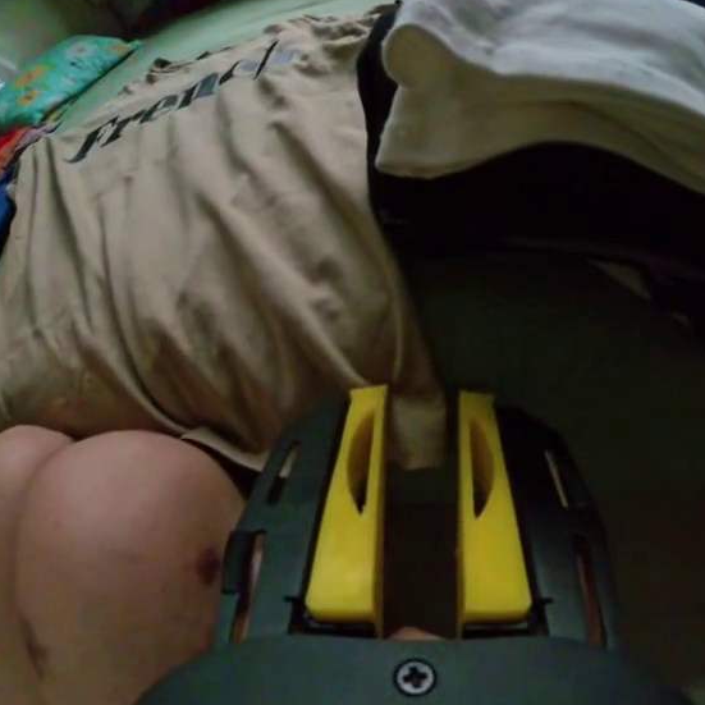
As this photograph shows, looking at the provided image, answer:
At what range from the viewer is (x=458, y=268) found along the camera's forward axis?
0.19 metres

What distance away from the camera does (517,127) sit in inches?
4.20

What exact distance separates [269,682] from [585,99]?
16.8 cm

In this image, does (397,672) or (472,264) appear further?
(472,264)

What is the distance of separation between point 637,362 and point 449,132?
0.529 ft

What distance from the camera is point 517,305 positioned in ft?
0.59

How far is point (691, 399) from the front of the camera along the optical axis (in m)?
0.15

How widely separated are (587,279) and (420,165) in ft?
0.37

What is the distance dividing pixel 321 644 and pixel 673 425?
0.782 feet

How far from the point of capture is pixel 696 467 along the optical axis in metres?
0.16

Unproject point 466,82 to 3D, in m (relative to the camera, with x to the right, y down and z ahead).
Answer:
(0.033, -0.093, 0.100)

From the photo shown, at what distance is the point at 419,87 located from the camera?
0.362 feet

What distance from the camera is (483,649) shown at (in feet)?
0.12

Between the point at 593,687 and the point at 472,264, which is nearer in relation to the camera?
the point at 593,687

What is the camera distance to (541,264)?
0.18m

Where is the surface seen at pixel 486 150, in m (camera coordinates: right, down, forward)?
(0.048, -0.081, 0.123)

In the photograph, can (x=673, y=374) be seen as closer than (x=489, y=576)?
No

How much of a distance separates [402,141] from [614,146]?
0.09m

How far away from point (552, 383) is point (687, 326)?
96 mm

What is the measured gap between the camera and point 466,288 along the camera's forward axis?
18.7 centimetres

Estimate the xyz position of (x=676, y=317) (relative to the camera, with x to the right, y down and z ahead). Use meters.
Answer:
(0.187, -0.028, 0.153)

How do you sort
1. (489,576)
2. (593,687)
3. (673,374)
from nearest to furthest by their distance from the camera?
(593,687)
(489,576)
(673,374)

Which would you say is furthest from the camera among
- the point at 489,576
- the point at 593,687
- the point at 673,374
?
the point at 673,374
